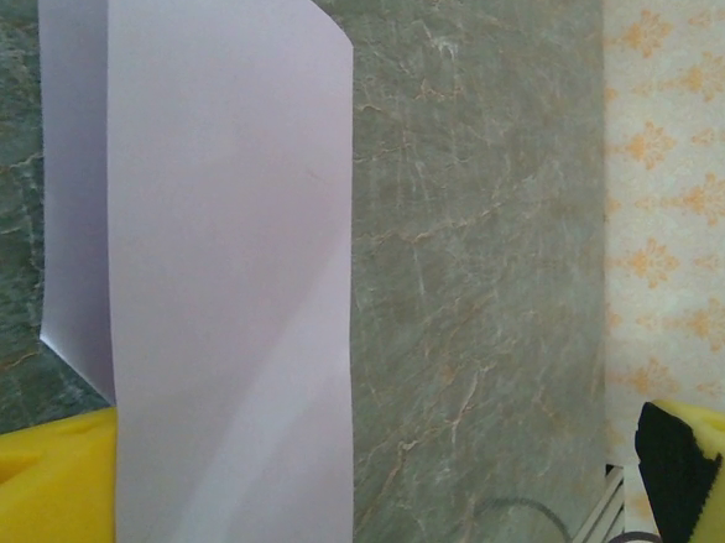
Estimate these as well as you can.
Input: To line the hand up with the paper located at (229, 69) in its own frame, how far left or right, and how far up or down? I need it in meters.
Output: 0.044 m left, then 0.059 m up
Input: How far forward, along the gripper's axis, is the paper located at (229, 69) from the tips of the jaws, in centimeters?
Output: 6.3 cm
